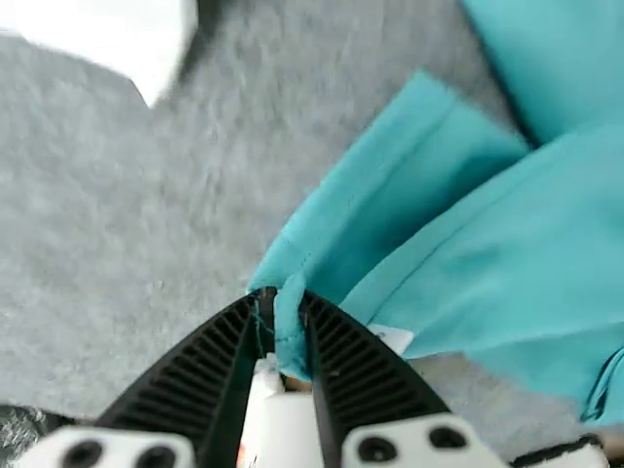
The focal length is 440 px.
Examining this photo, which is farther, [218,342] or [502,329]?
[502,329]

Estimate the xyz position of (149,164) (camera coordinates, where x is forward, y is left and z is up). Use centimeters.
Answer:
(19.1, 6.5, 2.8)

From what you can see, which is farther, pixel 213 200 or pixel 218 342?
pixel 213 200

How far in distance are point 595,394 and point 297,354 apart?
23.1 cm

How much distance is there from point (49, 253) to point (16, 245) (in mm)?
15

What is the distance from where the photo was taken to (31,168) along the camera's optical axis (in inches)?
7.54

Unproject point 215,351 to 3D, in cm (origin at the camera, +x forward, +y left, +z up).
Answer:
(10.4, 2.0, -2.9)

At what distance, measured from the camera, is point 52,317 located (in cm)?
24.0

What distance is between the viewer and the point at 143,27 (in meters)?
0.14

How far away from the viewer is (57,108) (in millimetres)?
178

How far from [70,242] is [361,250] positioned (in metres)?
0.14

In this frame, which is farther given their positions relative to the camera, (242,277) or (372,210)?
(242,277)

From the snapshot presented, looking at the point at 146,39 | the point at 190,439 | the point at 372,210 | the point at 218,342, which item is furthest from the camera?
the point at 372,210

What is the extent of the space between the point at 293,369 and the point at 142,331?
149 mm

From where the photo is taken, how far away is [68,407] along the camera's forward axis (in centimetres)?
28.2

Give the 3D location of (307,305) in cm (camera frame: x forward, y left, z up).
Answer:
(12.4, -0.2, -2.1)

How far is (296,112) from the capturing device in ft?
0.58

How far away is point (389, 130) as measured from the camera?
0.17 m

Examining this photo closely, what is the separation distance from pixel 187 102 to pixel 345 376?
0.13m

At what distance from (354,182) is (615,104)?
0.328 ft

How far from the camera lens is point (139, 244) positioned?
0.21 m

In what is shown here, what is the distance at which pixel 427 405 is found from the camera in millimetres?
85

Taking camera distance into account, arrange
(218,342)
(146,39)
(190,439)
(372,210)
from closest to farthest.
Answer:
(190,439), (218,342), (146,39), (372,210)
